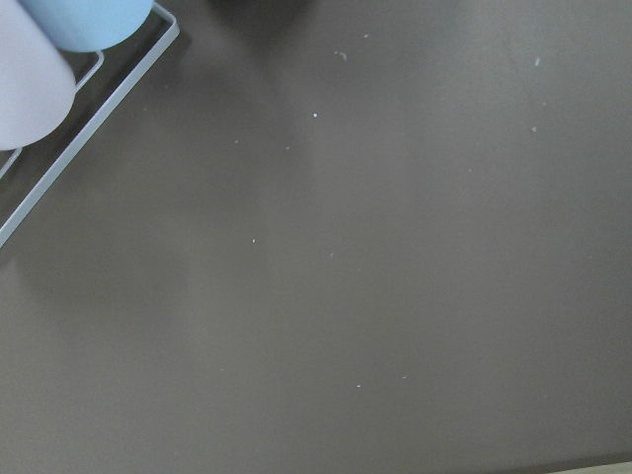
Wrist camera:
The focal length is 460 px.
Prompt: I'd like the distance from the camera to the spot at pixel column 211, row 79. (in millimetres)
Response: 356 mm.

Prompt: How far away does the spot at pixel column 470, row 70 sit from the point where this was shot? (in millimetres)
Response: 383 mm.

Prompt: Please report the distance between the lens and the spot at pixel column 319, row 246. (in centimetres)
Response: 35.3 cm.

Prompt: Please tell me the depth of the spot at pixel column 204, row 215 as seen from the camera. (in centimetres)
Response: 34.5 cm.

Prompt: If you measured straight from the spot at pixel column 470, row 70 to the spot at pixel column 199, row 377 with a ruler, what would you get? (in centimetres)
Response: 32.6 cm.

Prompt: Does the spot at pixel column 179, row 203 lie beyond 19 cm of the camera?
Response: Yes.

